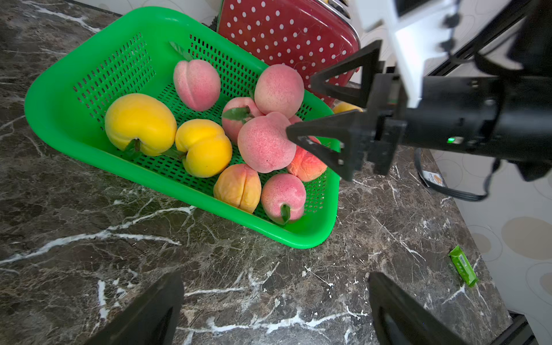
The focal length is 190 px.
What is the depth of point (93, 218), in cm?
24.8
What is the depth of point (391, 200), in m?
0.498
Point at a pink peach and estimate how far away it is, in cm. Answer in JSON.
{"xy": [196, 78], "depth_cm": 30.6}
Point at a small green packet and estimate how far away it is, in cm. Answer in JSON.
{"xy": [457, 255], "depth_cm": 49.9}
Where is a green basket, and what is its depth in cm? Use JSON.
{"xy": [125, 61], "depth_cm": 27.9}
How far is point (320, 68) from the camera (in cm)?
33.8
